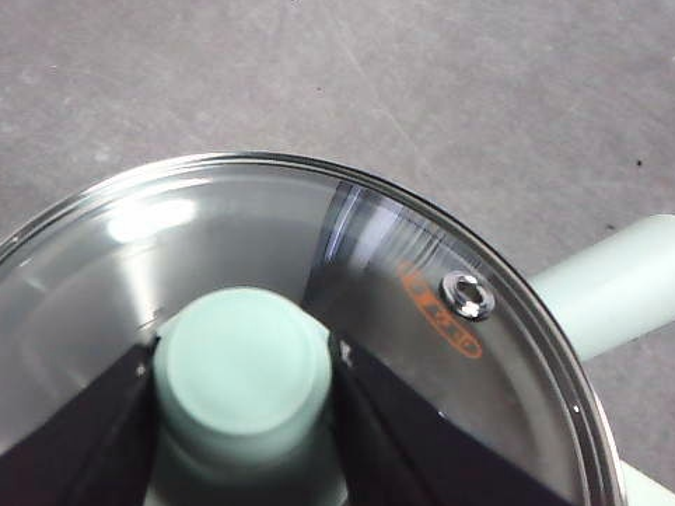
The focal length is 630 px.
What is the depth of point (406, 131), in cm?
38.0
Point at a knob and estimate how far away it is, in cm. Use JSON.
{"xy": [242, 367], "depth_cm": 10.6}
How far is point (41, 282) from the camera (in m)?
0.168
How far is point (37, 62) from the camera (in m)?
0.414
